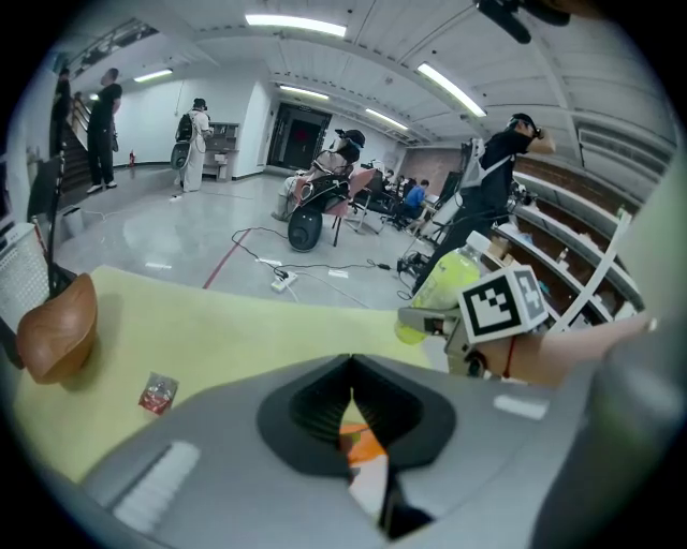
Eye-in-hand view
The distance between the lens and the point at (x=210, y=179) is 258.5cm.
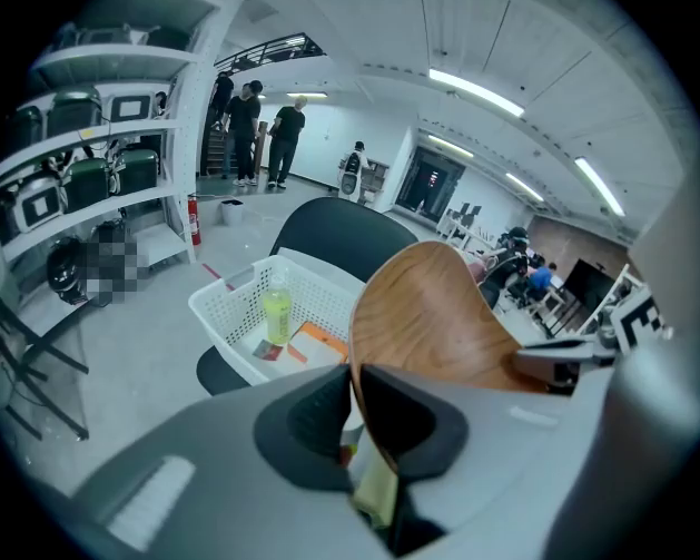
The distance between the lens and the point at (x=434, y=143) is 385.0cm.
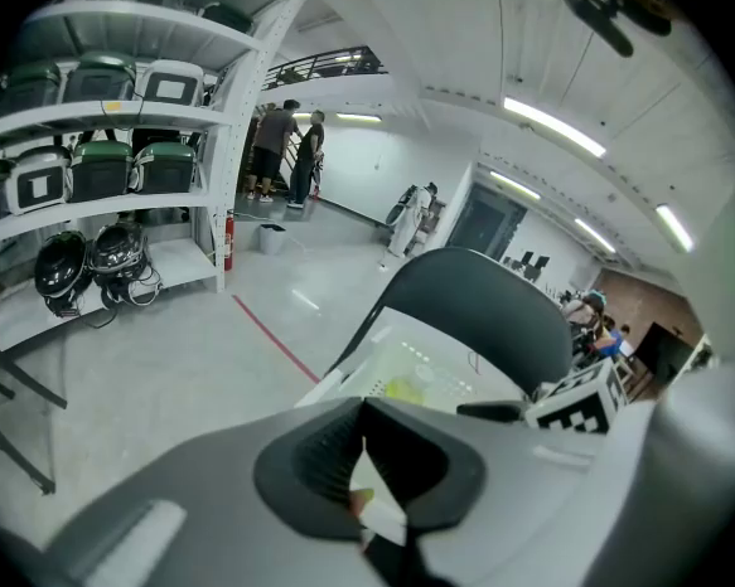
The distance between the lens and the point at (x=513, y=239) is 483.5cm.
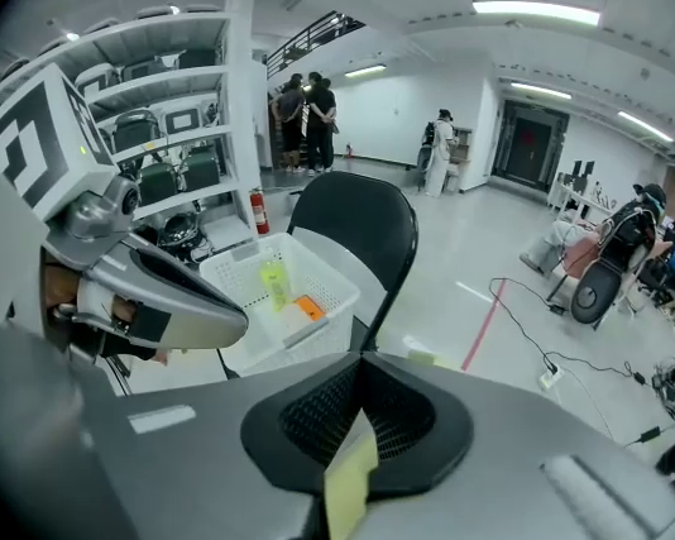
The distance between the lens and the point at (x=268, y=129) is 301.7cm.
